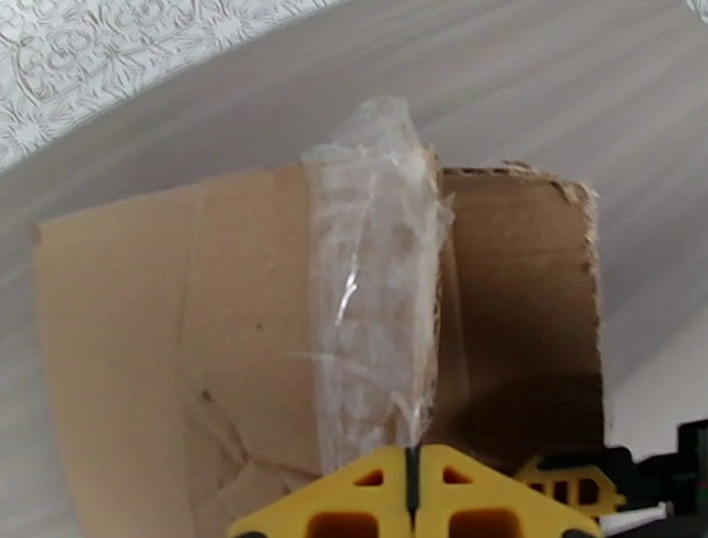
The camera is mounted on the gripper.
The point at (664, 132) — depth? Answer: Roughly 47.7cm.
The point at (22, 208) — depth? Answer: Roughly 44.4cm.
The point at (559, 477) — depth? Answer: Roughly 19.2cm.
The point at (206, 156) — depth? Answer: Roughly 46.2cm.
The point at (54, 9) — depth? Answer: Roughly 37.9cm.
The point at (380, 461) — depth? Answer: Roughly 8.4cm.
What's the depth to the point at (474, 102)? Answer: Roughly 48.7cm.
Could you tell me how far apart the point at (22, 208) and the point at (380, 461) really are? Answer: Roughly 49.4cm.
